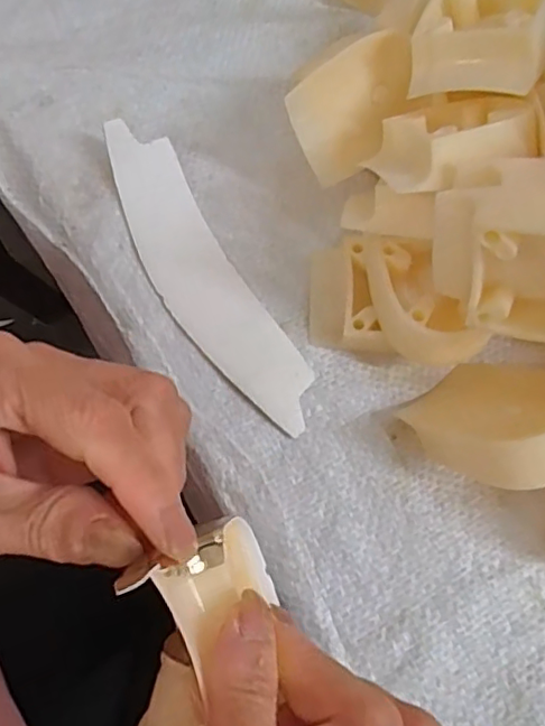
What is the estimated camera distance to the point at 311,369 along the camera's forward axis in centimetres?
26.7

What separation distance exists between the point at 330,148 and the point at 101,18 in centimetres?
14.9

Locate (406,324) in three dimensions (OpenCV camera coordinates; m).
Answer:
(0.050, -0.015, 0.234)

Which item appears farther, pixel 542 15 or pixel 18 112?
pixel 18 112

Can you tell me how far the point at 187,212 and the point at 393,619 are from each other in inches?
7.40

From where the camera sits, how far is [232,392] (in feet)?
0.869

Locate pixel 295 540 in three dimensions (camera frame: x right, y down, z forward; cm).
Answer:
(0.9, 6.9, 25.1)

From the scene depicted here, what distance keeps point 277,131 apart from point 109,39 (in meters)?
0.099

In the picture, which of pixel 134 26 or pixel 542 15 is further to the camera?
pixel 134 26

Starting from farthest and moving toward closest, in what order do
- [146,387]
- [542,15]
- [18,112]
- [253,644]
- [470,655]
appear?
[18,112]
[470,655]
[542,15]
[146,387]
[253,644]

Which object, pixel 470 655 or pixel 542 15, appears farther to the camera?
pixel 470 655

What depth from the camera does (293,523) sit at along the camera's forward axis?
25.2 centimetres

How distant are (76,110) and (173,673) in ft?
0.805

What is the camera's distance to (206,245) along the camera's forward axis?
0.274 m

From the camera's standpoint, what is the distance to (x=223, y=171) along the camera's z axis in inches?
11.36

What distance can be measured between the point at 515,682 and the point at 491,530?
0.176 ft

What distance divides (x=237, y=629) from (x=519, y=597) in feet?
0.461

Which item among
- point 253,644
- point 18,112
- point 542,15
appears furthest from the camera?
point 18,112

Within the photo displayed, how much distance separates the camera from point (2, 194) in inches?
11.95

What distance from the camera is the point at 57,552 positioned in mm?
173

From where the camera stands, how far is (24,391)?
0.557 ft

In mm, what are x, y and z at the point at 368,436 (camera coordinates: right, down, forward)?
(40, 30, 263)

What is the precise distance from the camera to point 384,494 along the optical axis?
257 mm
